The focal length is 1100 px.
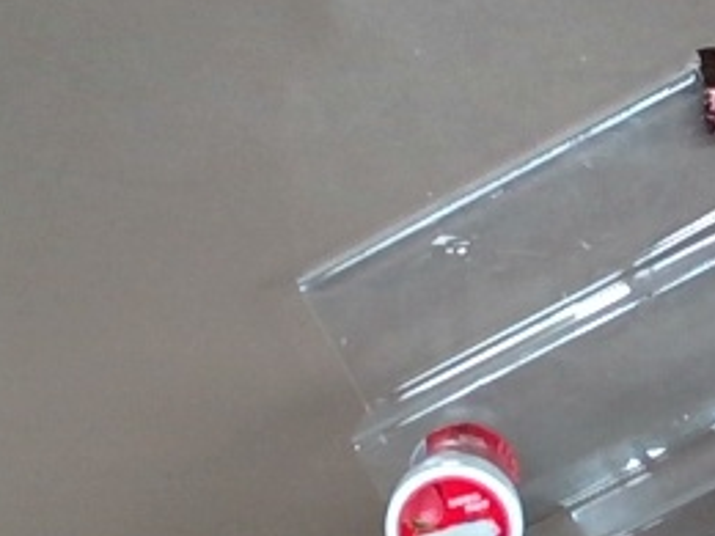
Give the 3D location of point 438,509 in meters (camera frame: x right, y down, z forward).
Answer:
(0.029, 0.089, 0.398)

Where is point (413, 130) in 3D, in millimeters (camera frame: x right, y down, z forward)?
(29, -69, 562)

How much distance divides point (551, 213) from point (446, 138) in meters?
0.064

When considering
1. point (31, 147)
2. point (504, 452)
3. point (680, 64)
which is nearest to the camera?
point (504, 452)

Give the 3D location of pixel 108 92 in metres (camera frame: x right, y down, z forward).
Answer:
(-0.121, -0.086, 0.585)

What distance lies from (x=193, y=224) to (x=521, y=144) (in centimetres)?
17.1

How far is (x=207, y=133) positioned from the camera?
0.578 metres

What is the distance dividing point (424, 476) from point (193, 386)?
223 millimetres

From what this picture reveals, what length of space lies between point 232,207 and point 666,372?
0.238 m

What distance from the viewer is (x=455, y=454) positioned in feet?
1.356

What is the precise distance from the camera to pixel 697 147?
53.7 cm

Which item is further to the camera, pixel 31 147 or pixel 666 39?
pixel 31 147

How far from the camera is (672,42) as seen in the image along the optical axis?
539 millimetres

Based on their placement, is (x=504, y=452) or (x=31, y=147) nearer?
(x=504, y=452)

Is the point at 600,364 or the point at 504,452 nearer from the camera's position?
the point at 504,452

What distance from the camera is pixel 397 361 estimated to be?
57.1 cm

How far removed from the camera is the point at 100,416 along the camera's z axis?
59.8 centimetres

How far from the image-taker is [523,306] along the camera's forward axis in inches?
21.94

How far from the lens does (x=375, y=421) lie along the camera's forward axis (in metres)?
0.561

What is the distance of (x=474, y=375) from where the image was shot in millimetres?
563

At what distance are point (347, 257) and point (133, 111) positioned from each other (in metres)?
0.128

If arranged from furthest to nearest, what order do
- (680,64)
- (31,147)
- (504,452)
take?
(31,147)
(680,64)
(504,452)
